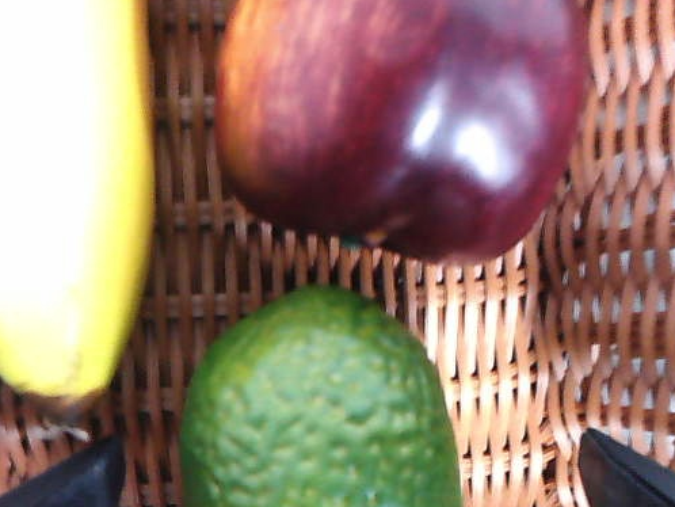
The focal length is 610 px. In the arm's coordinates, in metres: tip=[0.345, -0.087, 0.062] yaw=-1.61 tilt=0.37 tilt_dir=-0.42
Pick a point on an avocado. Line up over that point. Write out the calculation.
Avocado: at (321, 491)
Spot straight below the gripper: (359, 449)
Gap right in the image ≈ -0.009 m
Gap up in the image ≈ 0.000 m
Image right, in the arm's axes = (cos(yaw), sin(yaw)) = (cos(-1.61), sin(-1.61)) = (-0.039, -0.999)
Image up, in the arm's axes = (-sin(yaw), cos(yaw)) = (0.999, -0.039)
Move = gap right · image right + gap up · image up = -0.009 · (-0.039, -0.999) + 0.000 · (0.999, -0.039) = (0.000, 0.009) m
New position = tip + move = (0.345, -0.087) + (0.000, 0.009) = (0.345, -0.078) m
Length of the move = √(0.000² + 0.009²) = 0.009 m
Lined up to begin with (within 0.02 m)? 0.009 < 0.02, so yes
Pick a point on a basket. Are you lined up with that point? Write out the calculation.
Basket: at (625, 321)
Spot straight below the gripper: (359, 449)
Gap right in the image ≈ 0.060 m
Gap up in the image ≈ 0.024 m
Image right, in the arm's axes = (cos(yaw), sin(yaw)) = (cos(-1.61), sin(-1.61)) = (-0.039, -0.999)
Image up, in the arm's axes = (-sin(yaw), cos(yaw)) = (0.999, -0.039)
Move = gap right · image right + gap up · image up = 0.060 · (-0.039, -0.999) + 0.024 · (0.999, -0.039) = (0.022, -0.061) m
New position = tip + move = (0.345, -0.087) + (0.022, -0.061) = (0.367, -0.148) m
Length of the move = √(0.022² + (-0.061)²) = 0.065 m
Lined up (within 0.02 m)? 0.065 ≥ 0.02, so no
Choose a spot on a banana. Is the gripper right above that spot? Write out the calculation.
Banana: at (33, 164)
Spot straight below the gripper: (359, 449)
Gap right in the image ≈ -0.055 m
Gap up in the image ≈ 0.054 m
Image right, in the arm's axes = (cos(yaw), sin(yaw)) = (cos(-1.61), sin(-1.61)) = (-0.039, -0.999)
Image up, in the arm's axes = (-sin(yaw), cos(yaw)) = (0.999, -0.039)
Move = gap right · image right + gap up · image up = -0.055 · (-0.039, -0.999) + 0.054 · (0.999, -0.039) = (0.056, 0.053) m
New position = tip + move = (0.345, -0.087) + (0.056, 0.053) = (0.401, -0.034) m
Length of the move = √(0.056² + 0.053²) = 0.077 m
Lined up (within 0.02 m)? 0.077 ≥ 0.02, so no
